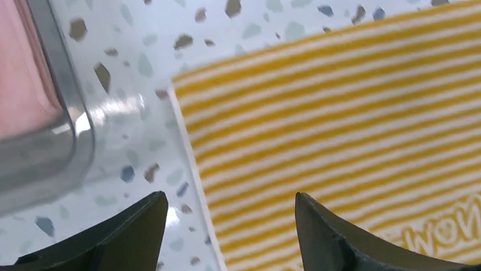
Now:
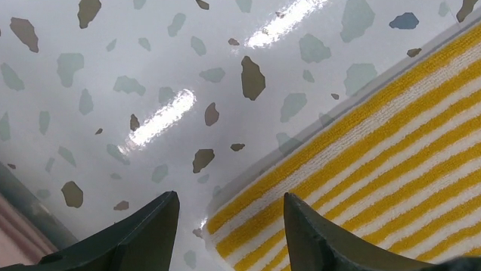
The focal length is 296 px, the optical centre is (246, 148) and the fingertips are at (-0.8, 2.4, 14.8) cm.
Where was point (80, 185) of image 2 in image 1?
[87, 24]
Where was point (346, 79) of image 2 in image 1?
[286, 29]
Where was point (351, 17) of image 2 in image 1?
out of view
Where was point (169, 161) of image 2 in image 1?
[160, 34]
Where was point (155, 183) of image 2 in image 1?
[144, 45]
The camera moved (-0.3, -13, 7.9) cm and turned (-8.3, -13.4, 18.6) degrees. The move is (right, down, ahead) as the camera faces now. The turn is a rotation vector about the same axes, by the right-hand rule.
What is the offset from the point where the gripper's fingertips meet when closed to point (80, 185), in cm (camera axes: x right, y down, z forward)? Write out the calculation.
In image 1: (87, 24)
Lens distortion: small
With the camera's turn undone = (87, 24) rotated by (8.3, 13.4, -18.6) degrees = (125, 33)
Parallax in y = 33 - 185 = -152 px
Pixels from centre = 33 - 148 = -115 px
Depth = (focal length * move down - pixels from centre * move ahead) / parallax = (296 * (-13) - (-115) * 7.9) / (-152) = (-3848 - (-908.5)) / (-152) = -2939.5 / (-152) = 19.3 cm
Right of the camera = (x - centre x) * depth / focal length = (80 - 246) * 19.3 / 296 = -10.8 cm
Down from the camera = (y - centre y) * depth / focal length = (185 - 148) * 19.3 / 296 = 2.4 cm
Offset = (right, down, depth) - fingertips = (-10.8, 2.4, 19.3) - (-0.8, 2.4, 14.8) = (-10.0, 0.0, 4.5) cm
Between the fingers? no
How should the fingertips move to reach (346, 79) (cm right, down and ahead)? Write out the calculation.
In image 1: (286, 29)
Lens distortion: small
With the camera's turn undone = (286, 29) rotated by (8.3, 13.4, -18.6) degrees = (311, -51)
Parallax in y = -51 - 79 = -130 px
Pixels from centre = -51 - 148 = -199 px
Depth = (focal length * move down - pixels from centre * move ahead) / parallax = (296 * (-13) - (-199) * 7.9) / (-130) = (-3848 - (-1572.1)) / (-130) = -2275.9 / (-130) = 17.5 cm
Right of the camera = (x - centre x) * depth / focal length = (346 - 246) * 17.5 / 296 = 5.9 cm
Down from the camera = (y - centre y) * depth / focal length = (79 - 148) * 17.5 / 296 = -4.1 cm
Offset = (right, down, depth) - fingertips = (5.9, -4.1, 17.5) - (-0.8, 2.4, 14.8) = (6.7, -6.5, 2.7) cm
Between the fingers? no
